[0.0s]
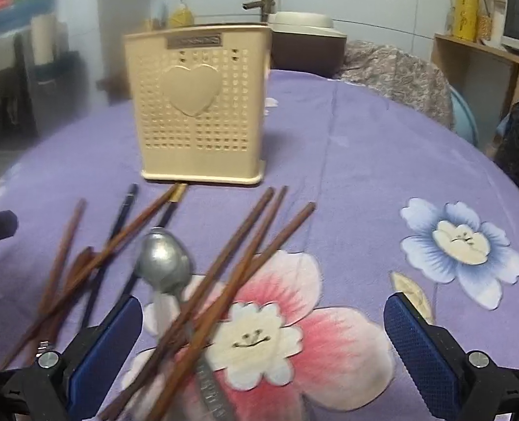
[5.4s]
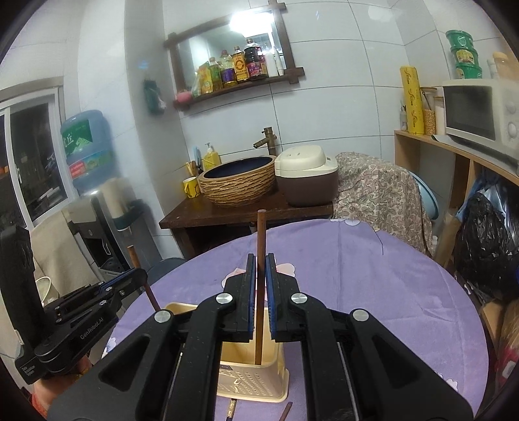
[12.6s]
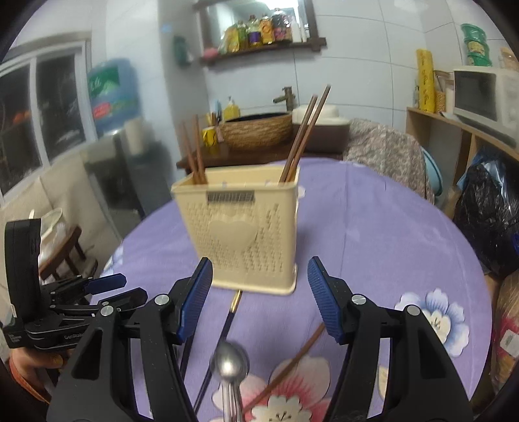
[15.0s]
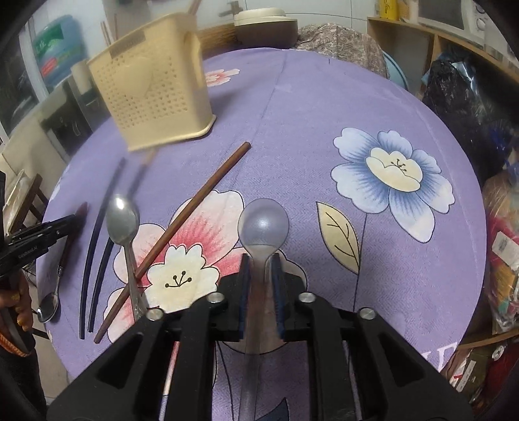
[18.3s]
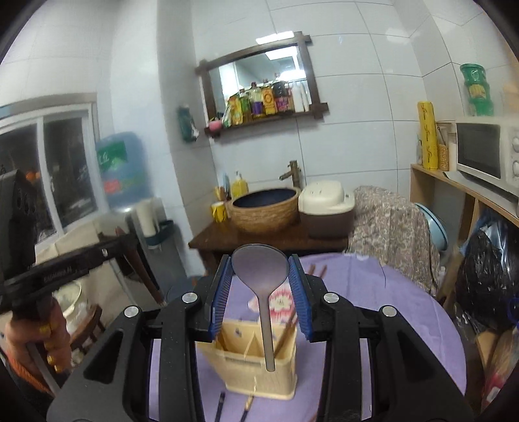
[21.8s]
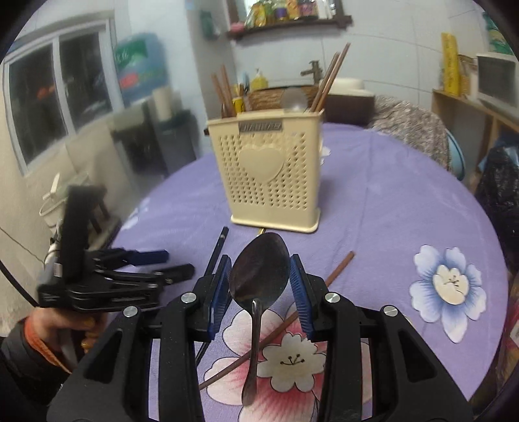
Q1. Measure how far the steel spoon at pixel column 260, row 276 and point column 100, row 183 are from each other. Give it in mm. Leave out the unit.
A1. 1215

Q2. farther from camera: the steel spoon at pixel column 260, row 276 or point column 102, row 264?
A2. point column 102, row 264

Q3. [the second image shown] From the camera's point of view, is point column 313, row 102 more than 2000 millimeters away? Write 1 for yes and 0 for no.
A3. 0

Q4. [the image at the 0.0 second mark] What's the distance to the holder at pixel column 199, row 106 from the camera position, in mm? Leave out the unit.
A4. 265

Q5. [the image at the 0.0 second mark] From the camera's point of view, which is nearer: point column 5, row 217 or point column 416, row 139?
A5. point column 5, row 217

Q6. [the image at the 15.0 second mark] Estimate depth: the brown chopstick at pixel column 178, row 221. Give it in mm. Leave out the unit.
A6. 156

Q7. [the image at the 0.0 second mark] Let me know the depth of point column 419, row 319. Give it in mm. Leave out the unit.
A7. 84

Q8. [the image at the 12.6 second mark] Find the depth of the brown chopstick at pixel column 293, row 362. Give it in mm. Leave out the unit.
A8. 173

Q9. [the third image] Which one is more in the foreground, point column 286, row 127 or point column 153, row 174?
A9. point column 286, row 127

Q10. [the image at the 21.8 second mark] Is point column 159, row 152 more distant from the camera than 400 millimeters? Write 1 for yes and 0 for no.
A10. 1

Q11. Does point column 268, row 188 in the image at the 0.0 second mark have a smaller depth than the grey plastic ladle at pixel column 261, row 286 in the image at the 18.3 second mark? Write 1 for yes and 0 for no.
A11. 0

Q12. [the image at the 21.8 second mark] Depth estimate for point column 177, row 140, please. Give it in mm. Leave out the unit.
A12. 991

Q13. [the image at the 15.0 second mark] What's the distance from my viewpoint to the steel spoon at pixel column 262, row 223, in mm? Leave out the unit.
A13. 147

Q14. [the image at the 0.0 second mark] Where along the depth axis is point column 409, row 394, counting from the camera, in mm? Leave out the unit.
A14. 139

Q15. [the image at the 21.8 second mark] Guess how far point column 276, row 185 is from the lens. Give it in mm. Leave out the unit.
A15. 249

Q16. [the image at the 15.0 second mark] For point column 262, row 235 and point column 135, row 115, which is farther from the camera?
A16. point column 135, row 115

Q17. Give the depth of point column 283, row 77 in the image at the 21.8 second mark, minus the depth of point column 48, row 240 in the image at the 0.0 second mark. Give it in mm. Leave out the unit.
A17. 802

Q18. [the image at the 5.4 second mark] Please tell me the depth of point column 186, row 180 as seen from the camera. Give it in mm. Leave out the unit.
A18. 1109

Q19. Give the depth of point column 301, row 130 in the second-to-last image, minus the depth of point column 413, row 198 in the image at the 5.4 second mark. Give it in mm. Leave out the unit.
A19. 465

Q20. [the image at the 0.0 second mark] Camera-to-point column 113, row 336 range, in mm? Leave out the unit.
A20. 81

